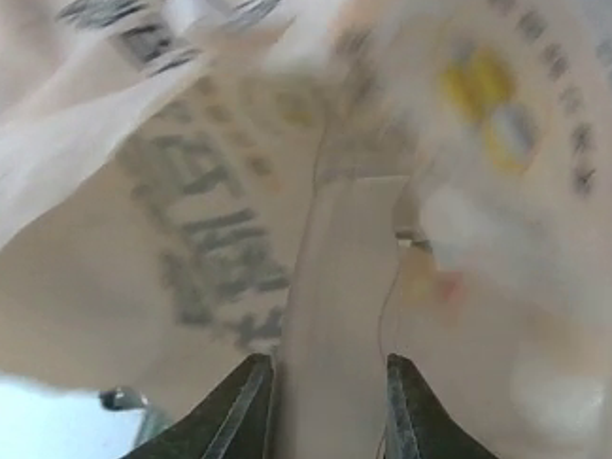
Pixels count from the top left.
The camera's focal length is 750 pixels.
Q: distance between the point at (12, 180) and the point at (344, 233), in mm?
They're about 70 mm apart.
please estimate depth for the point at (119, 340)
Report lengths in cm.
Looks like 16.2 cm.
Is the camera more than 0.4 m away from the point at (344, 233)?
No
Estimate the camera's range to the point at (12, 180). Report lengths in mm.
Around 129 mm.
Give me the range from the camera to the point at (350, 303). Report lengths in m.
Roughly 0.156 m from the viewpoint.
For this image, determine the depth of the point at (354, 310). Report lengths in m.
0.154 m.
